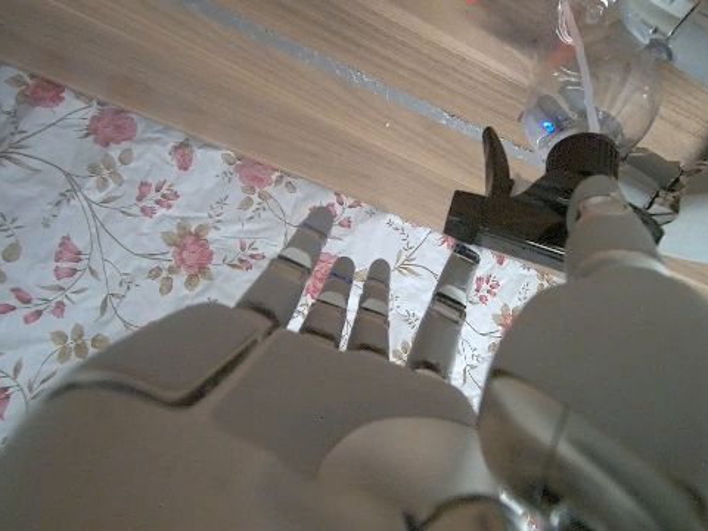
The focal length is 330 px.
(1) Camera-wise, pixel (84, 283) or pixel (525, 59), which is closer?
Solution: Pixel (525, 59)
(2) Of pixel (204, 105) and pixel (469, 53), which sits deeper in the scene?
Solution: Pixel (204, 105)
(3) What's the depth of pixel (275, 160) in this frame? Round it. Spell it out.
Solution: Fifty-five centimetres
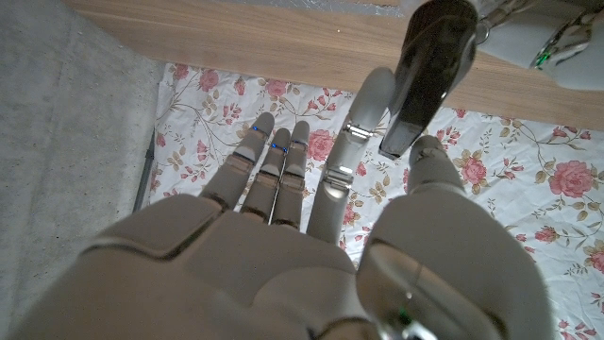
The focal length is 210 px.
(4) Of pixel (111, 164) and pixel (220, 45), which sits deeper in the scene?
Solution: Pixel (111, 164)
(5) What's the depth of pixel (171, 183) in this frame? Round it. Spell it out.
Solution: Sixty-three centimetres
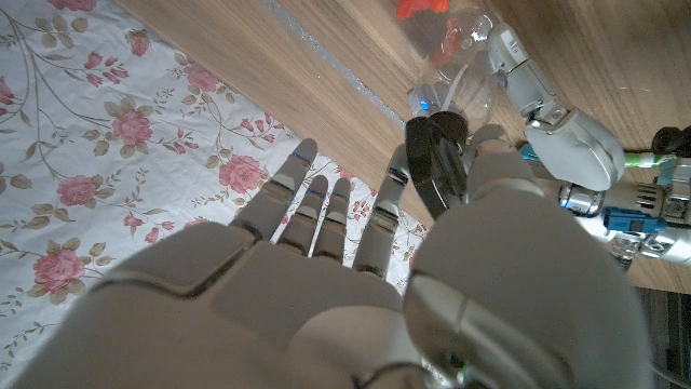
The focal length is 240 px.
(6) Of pixel (367, 188) and pixel (393, 76), which sits deeper in the scene?
Solution: Pixel (367, 188)
(7) What's the depth of pixel (260, 26) in this frame? Round it. Spell it out.
Solution: Thirty-four centimetres
